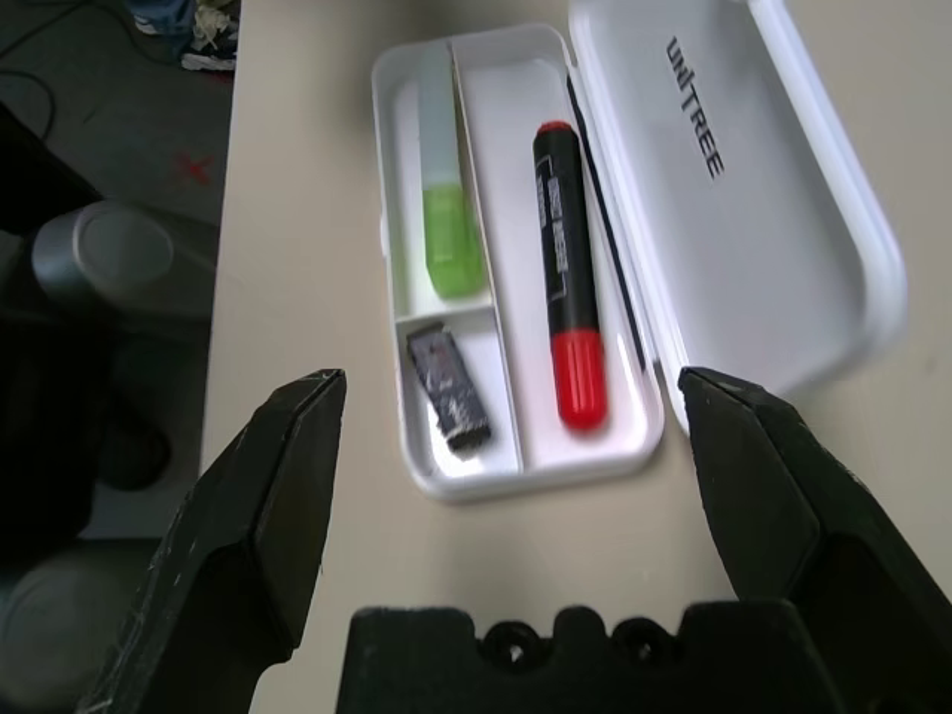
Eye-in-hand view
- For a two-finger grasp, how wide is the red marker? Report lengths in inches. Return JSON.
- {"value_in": 0.6}
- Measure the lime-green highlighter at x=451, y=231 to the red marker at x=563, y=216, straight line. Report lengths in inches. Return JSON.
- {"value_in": 1.6}
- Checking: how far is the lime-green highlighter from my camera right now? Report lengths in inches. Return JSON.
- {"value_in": 8.4}
